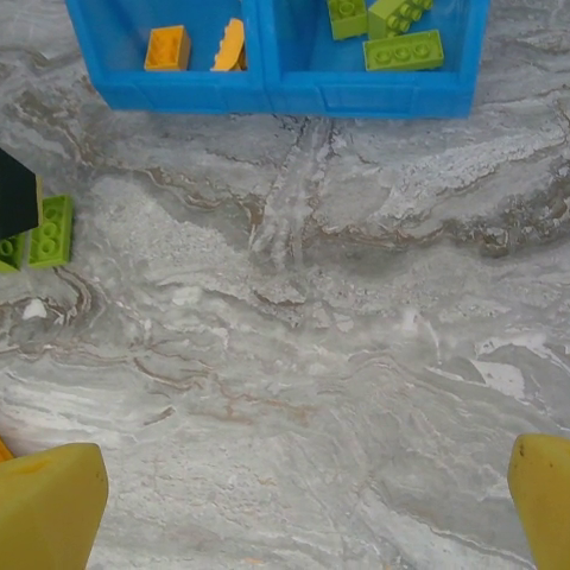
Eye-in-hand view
Q1. If a laser pointer's dot moved from the lime green brick at pixel (352,17) to the orange stud brick at pixel (170,46) on a screen displaying this picture, would it travel left or right?
A1. left

Q2. If the orange stud brick at pixel (170,46) drifted to the right in the image, would it gain clearance from the lime green brick at pixel (352,17)?
A2. no

